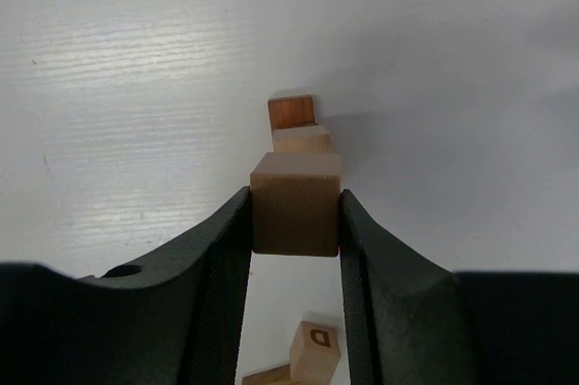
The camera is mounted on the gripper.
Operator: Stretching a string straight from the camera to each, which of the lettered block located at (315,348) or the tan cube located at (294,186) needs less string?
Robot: the tan cube
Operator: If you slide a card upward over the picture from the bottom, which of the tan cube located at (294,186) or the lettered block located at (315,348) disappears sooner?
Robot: the lettered block
